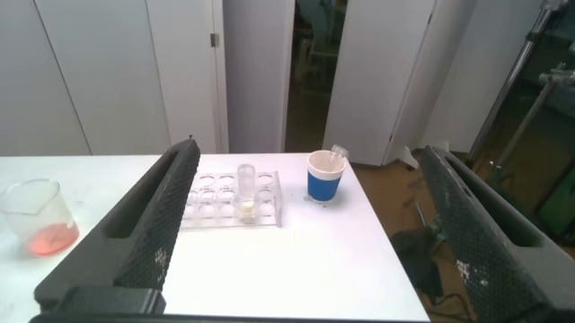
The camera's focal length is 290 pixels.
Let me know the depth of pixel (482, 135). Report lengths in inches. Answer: 39.4
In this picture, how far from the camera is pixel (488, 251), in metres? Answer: 0.080
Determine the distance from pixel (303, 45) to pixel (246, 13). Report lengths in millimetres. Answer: 1585
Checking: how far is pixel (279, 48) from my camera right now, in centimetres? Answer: 113.5
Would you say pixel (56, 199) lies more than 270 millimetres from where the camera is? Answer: Yes.
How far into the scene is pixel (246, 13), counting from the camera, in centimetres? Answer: 113.5
